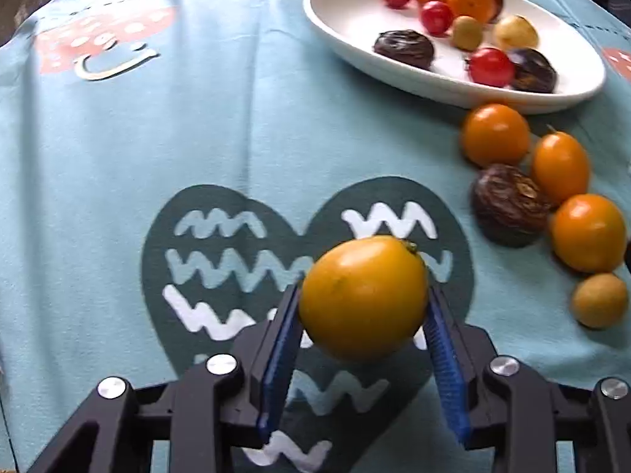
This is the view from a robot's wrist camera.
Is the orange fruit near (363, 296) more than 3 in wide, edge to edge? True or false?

False.

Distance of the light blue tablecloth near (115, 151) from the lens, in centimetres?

It's about 17.9 cm away.

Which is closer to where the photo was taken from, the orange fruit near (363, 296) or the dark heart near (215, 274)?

It looks like the orange fruit is nearer.

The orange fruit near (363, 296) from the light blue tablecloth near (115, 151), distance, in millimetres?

It comes to 170 mm.

